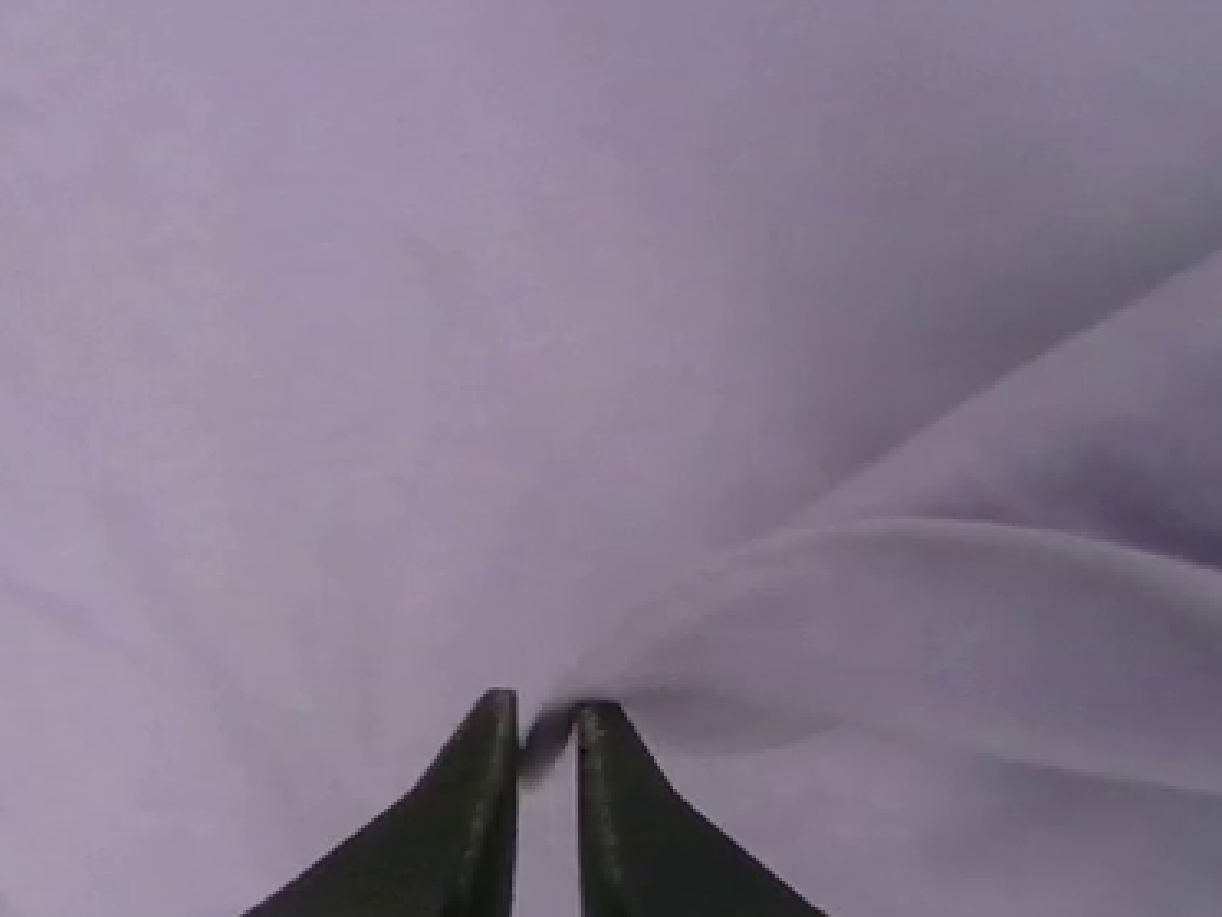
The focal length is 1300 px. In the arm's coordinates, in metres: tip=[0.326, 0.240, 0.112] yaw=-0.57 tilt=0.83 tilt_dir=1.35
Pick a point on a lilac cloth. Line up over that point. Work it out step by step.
Lilac cloth: at (908, 267)
Going straight down, the gripper lands at: (720, 617)
Error right in the picture ≈ 0.029 m
Error up in the picture ≈ 0.060 m
Picture right, in the arm's axes = (cos(yaw), sin(yaw)) = (cos(-0.57), sin(-0.57)) = (0.842, -0.540)
Picture up, in the arm's axes = (-sin(yaw), cos(yaw)) = (0.540, 0.842)
Move = error right × picture right + error up × picture up = 0.029 × (0.842, -0.540) + 0.060 × (0.540, 0.842) = (0.057, 0.035) m
New position = tip + move = (0.326, 0.240) + (0.057, 0.035) = (0.383, 0.275) m
Distance to move = √(0.057² + 0.035²) = 0.067 m
Lined up before moving (within 0.02 m)? 0.067 ≥ 0.02, so no
